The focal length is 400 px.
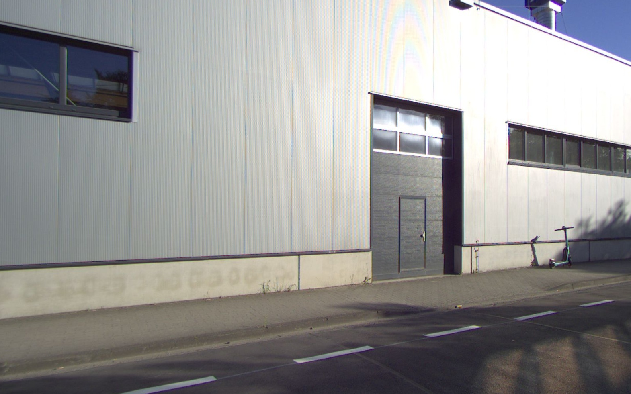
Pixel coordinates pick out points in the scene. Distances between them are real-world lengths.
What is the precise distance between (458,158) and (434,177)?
0.82 metres

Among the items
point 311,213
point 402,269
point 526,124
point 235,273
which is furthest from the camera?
point 526,124

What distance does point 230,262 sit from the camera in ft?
24.8

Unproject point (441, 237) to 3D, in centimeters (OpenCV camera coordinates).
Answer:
(342, 106, 1061)

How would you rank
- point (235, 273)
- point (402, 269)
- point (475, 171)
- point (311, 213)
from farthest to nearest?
point (475, 171) > point (402, 269) > point (311, 213) > point (235, 273)

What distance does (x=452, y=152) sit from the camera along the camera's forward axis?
35.2ft

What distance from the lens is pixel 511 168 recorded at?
38.4ft

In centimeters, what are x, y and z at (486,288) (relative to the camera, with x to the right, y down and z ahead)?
(381, 195, 866)

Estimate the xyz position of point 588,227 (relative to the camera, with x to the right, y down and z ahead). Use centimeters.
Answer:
(968, 104, 1375)

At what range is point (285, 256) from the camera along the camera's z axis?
809cm

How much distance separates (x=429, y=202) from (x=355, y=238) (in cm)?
266

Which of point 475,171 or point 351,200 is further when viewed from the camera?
point 475,171

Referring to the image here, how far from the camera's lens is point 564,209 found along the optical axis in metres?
13.0

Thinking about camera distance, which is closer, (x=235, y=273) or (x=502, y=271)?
(x=235, y=273)

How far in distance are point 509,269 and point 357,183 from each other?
5.19 meters

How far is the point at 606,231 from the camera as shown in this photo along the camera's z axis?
14423mm

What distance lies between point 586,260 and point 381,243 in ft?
25.3

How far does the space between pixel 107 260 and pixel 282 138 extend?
3.83 meters

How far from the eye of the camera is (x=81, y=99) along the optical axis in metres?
19.1

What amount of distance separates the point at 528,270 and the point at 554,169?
4.22 meters

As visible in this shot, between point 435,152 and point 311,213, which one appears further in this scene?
point 435,152

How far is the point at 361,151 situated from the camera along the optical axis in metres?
9.08

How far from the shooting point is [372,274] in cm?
946
